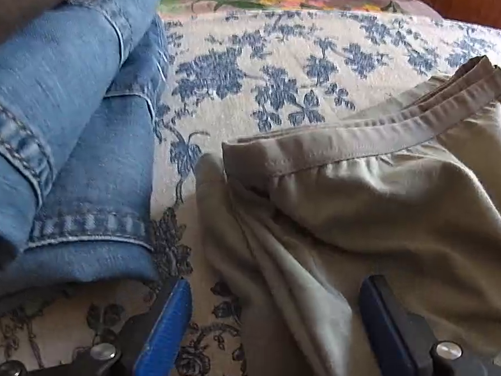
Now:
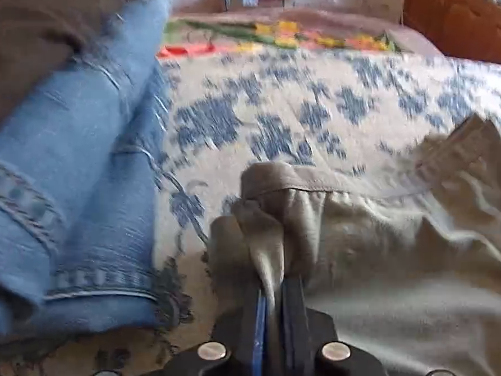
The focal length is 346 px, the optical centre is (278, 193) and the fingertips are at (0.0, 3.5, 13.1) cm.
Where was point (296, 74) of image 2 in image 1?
[302, 30]
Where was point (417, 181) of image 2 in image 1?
[424, 128]
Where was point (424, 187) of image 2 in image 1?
[431, 134]
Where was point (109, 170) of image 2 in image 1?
[105, 113]
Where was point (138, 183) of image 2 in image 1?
[136, 126]
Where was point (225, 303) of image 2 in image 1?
[227, 253]
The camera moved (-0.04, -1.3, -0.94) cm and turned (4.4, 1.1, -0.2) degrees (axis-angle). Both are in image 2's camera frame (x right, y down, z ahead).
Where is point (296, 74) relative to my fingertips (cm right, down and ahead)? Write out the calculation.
Same point in image 1: (302, 30)
Lens distortion: too large to triangulate
Depth ≈ 29.2 cm
Right of the camera ≈ 1.6 cm
Down from the camera ≈ -10.5 cm
From the fingertips = (right, down, depth) - fingertips = (1.6, -10.5, 29.2) - (0.0, 3.5, 13.1) = (1.6, -14.0, 16.1) cm
Between the fingers? no
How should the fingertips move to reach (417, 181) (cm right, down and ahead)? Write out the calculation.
Same point in image 1: (424, 128)
Lens distortion: too large to triangulate
Depth ≈ 18.1 cm
Right of the camera ≈ 7.8 cm
Down from the camera ≈ -0.7 cm
From the fingertips = (right, down, depth) - fingertips = (7.8, -0.7, 18.1) - (0.0, 3.5, 13.1) = (7.8, -4.2, 5.0) cm
Between the fingers? no
